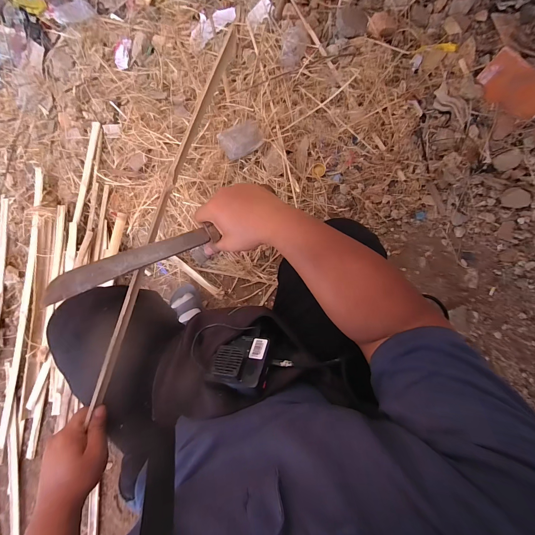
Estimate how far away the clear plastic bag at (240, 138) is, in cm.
79.3
